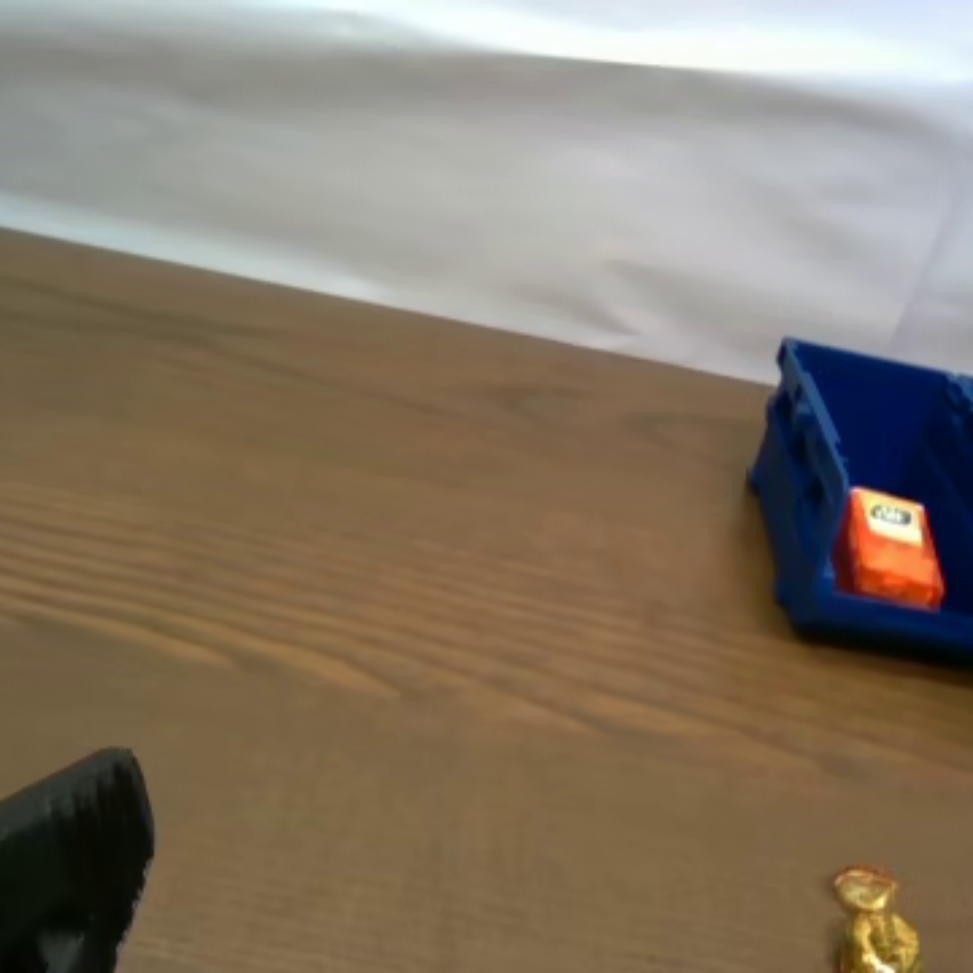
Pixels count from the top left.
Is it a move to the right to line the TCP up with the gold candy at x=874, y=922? yep
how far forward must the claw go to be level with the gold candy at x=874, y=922 About 0.115 metres, forward only.
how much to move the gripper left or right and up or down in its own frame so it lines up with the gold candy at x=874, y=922 Move the gripper 0.091 metres to the right and 0.164 metres down.
